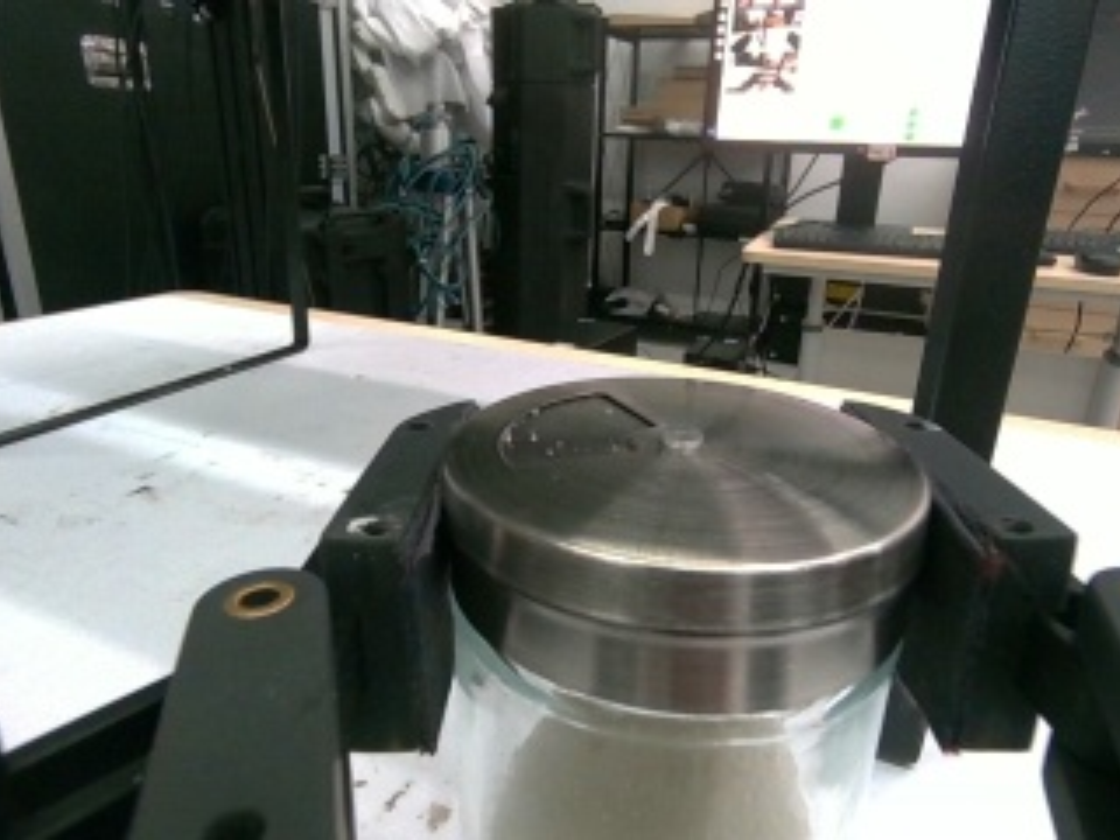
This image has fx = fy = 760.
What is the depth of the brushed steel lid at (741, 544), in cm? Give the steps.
Physical span ≈ 4.5 cm
Opposite edges: (456, 544), (918, 544)
Apparent span = 918 - 456 = 462 px
Distance from the camera = focal length × physical span / apparent span = 760 × 4.5 / 462 = 7.4 cm
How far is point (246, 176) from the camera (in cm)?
130.3
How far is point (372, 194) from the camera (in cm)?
258.8
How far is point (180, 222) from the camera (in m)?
1.924
